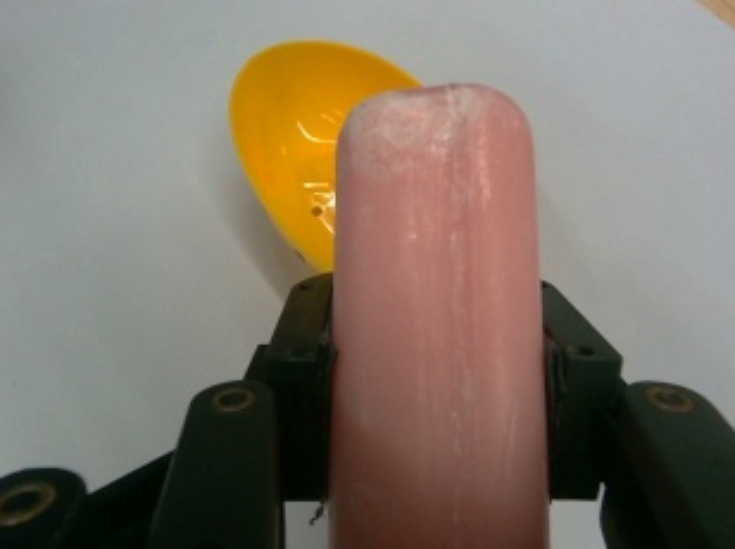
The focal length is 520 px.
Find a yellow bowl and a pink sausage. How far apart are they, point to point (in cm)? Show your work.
Yellow bowl: at (303, 79), depth ≈ 20.0 cm
Pink sausage: at (441, 436), depth ≈ 7.0 cm
Offset across the image ≈ 10.7 cm
Depth offset = 20.0 − 7.0 = 13.0 cm
Distance = √(offset across the image² + depth offset²) = √(10.7² + 13.0²) = 16.8 cm
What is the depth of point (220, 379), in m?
0.21
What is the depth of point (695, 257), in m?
0.22
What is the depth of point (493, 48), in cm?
26.1
